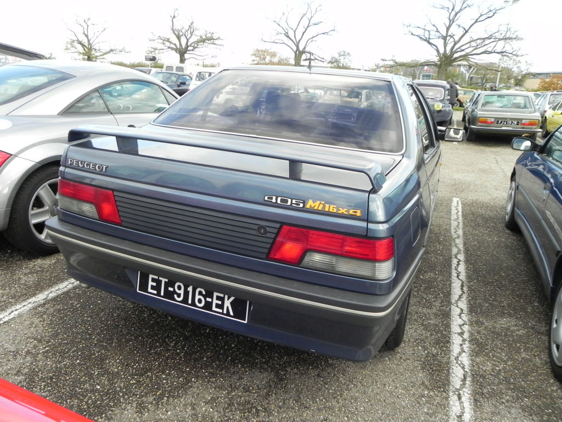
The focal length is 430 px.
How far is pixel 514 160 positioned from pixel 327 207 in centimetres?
1002

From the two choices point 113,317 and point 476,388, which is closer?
point 476,388

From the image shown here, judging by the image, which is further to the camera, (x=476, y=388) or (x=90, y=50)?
(x=90, y=50)

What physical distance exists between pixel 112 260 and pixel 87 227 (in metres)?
0.25

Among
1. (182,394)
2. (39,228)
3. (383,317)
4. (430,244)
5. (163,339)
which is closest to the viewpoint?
(383,317)

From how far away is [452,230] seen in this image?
4.93 m

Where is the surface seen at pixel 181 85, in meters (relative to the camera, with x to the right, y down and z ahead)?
(-3.52, -4.43, 15.16)

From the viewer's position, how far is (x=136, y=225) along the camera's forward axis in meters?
2.04

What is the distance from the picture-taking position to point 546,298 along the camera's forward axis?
133 inches

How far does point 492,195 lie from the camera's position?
21.9 ft

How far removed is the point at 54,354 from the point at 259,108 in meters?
1.86

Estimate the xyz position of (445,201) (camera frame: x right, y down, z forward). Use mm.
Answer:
(2370, -130, 6168)

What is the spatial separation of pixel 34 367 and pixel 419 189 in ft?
7.47

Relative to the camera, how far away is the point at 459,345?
8.86 feet

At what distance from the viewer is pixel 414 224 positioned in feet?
7.19

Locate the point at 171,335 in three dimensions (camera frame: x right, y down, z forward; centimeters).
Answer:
(-66, 75, 259)

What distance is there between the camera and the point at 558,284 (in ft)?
8.99

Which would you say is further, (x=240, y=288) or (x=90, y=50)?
(x=90, y=50)

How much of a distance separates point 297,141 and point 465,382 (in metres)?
1.63

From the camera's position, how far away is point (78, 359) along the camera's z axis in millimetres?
2336

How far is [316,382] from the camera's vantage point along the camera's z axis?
2281mm

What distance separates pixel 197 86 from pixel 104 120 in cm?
139

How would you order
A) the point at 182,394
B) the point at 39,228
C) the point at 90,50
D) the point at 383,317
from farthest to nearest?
the point at 90,50 → the point at 39,228 → the point at 182,394 → the point at 383,317
